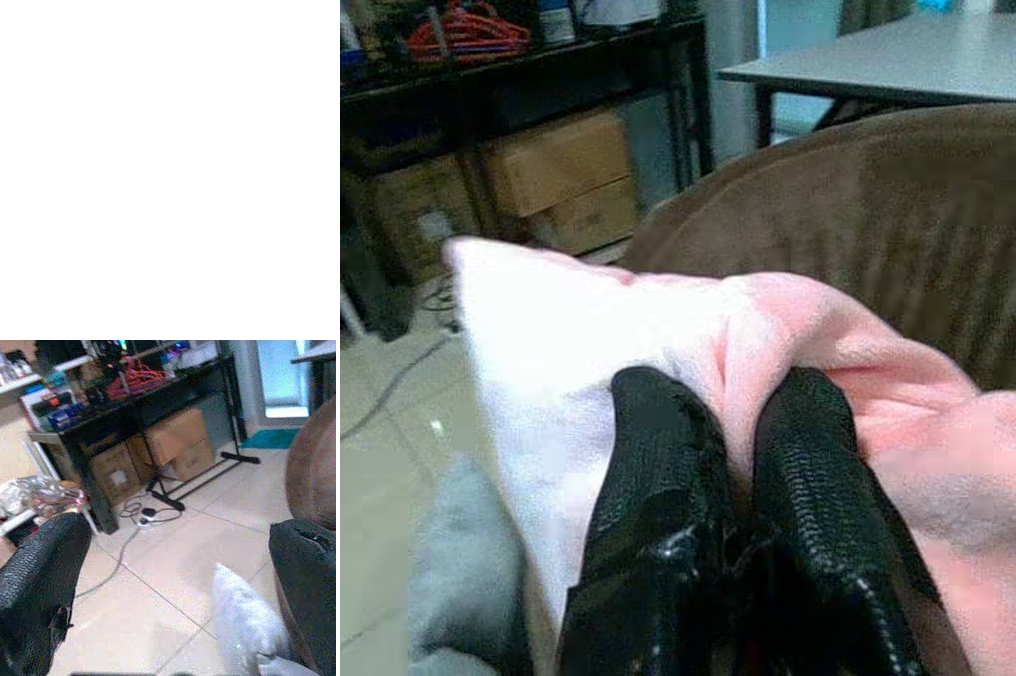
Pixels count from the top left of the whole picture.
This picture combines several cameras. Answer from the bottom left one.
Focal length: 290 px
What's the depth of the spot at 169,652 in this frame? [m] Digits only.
1.016
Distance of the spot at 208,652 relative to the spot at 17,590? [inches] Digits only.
41.1
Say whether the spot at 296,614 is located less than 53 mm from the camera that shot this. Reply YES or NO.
NO
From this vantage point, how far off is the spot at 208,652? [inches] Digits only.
38.4
